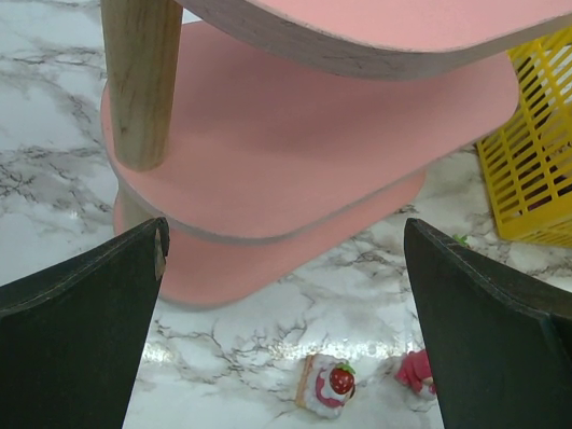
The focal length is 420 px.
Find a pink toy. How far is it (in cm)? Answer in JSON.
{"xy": [417, 373], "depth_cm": 41.2}
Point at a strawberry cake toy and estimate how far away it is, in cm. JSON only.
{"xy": [328, 385], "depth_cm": 35.9}
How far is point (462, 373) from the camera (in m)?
0.096
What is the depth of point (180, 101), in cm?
28.2
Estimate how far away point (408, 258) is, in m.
0.145
